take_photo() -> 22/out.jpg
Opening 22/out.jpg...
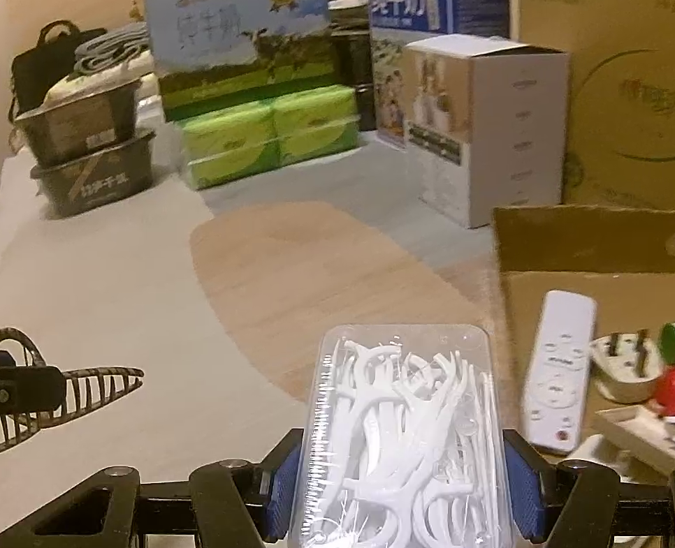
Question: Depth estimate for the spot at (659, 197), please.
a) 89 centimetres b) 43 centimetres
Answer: b

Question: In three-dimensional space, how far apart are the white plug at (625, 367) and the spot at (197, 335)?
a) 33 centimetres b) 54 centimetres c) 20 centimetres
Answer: a

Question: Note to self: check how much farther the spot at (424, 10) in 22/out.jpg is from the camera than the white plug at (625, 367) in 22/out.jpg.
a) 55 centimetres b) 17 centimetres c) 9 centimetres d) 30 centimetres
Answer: d

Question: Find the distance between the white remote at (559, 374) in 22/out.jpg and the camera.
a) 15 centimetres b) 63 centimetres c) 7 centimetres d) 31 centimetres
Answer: d

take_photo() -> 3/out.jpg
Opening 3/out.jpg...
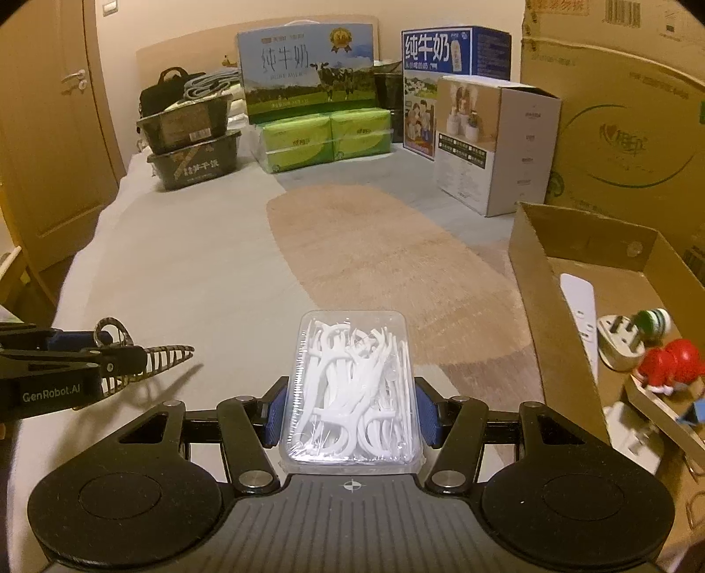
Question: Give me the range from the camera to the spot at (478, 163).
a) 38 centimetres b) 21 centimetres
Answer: a

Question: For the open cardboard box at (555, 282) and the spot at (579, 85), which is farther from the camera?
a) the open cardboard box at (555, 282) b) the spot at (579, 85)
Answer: b

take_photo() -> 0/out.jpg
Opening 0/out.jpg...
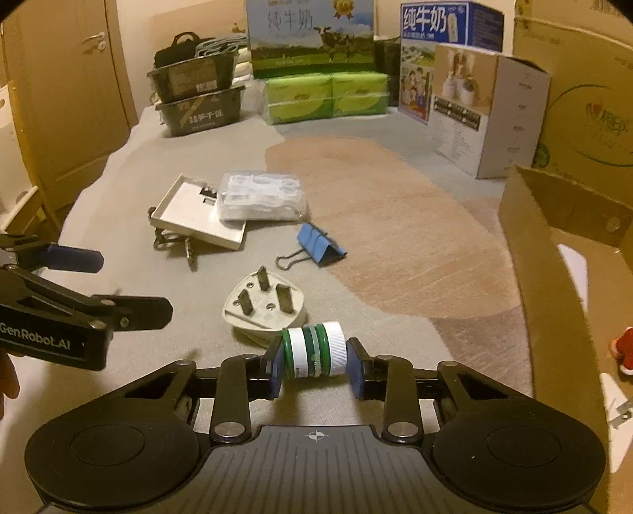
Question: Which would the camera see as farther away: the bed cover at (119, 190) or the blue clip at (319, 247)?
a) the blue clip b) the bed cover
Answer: b

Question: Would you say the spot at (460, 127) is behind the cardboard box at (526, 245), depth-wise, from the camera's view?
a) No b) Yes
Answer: b

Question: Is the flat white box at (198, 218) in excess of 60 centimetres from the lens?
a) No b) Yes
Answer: a

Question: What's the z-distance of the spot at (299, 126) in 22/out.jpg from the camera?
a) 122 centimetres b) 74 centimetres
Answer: b

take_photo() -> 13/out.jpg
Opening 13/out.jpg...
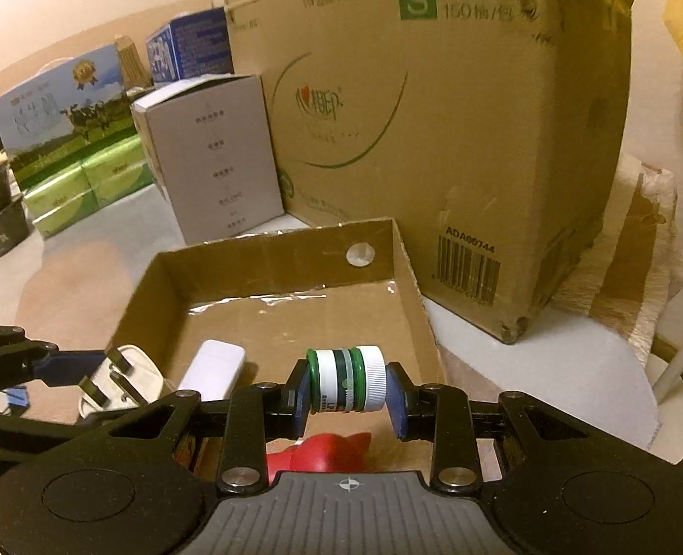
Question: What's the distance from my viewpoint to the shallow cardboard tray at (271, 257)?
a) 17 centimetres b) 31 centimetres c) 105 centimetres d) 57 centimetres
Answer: b

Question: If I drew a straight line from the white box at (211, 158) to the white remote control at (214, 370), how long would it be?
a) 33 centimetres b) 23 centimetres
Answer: b

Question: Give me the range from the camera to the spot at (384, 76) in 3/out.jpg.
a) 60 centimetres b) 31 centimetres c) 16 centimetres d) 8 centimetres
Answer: a

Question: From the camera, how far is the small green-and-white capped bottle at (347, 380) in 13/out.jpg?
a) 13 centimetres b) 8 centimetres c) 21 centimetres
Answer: a

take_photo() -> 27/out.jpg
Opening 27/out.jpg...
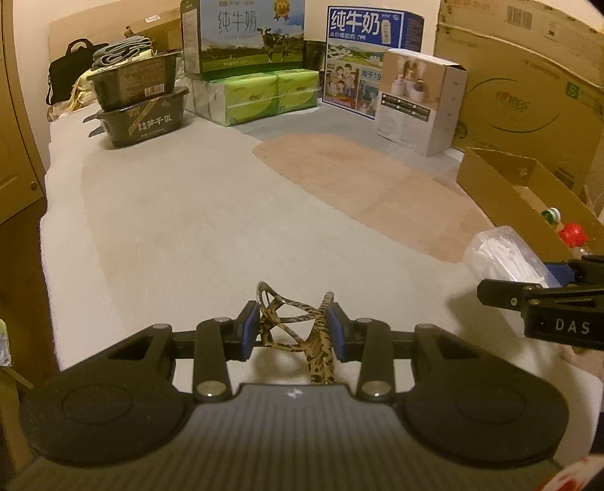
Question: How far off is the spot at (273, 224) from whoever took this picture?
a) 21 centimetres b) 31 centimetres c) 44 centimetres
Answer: b

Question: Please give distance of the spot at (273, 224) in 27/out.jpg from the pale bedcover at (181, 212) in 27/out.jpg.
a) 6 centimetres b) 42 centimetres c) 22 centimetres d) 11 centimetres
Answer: d

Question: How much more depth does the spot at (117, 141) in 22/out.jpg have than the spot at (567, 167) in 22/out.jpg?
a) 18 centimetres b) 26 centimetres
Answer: a

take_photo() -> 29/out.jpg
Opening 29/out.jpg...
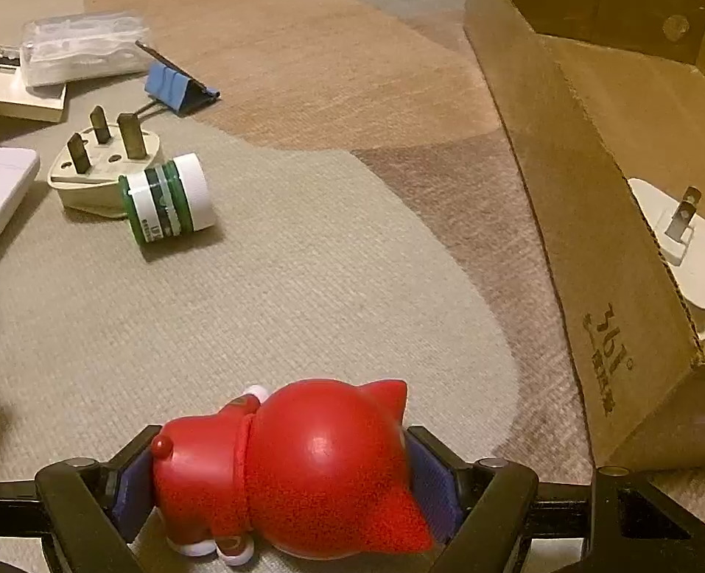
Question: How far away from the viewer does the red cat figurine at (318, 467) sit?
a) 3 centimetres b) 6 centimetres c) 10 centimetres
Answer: c

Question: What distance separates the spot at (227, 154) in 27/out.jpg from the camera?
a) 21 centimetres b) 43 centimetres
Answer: b

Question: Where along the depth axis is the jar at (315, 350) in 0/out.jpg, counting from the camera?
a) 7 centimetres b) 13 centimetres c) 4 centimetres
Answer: b

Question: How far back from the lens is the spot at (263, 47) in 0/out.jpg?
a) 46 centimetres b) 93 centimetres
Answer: a

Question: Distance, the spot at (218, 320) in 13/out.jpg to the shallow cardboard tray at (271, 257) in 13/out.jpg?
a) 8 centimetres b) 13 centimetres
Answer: a

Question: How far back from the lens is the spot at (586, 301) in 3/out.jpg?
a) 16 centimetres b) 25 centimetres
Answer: b

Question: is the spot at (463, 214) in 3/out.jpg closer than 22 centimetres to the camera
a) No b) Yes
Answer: a

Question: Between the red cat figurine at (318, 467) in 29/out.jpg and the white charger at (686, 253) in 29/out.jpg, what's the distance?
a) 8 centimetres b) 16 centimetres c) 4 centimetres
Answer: b

